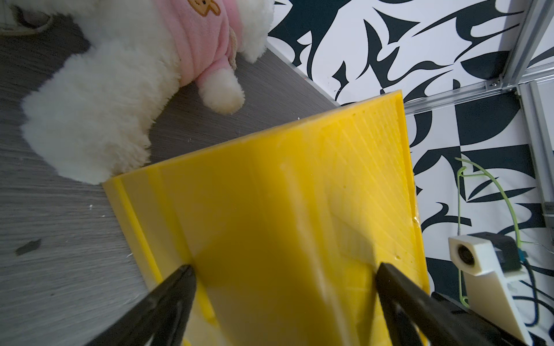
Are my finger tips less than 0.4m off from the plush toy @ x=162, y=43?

yes

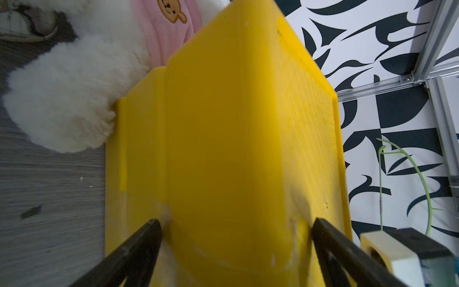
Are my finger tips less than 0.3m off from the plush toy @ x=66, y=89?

yes

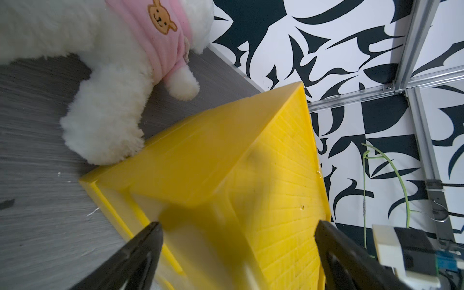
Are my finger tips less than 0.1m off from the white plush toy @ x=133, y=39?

no

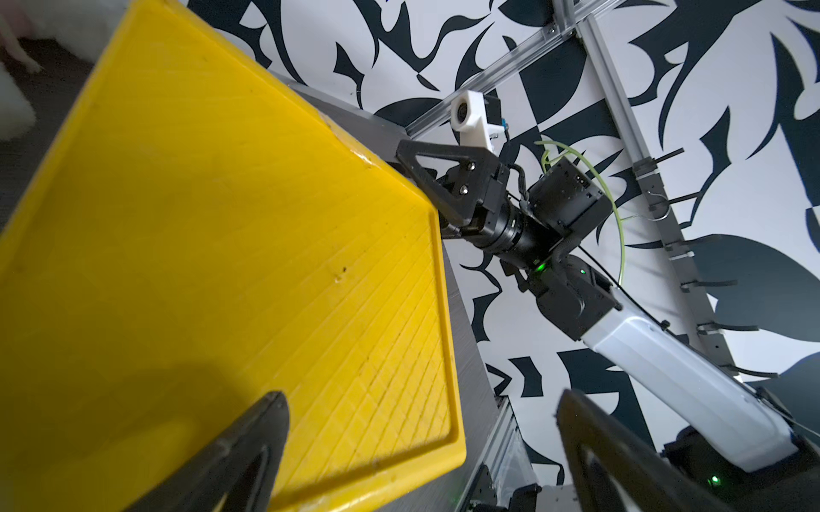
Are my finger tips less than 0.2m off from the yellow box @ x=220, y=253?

yes

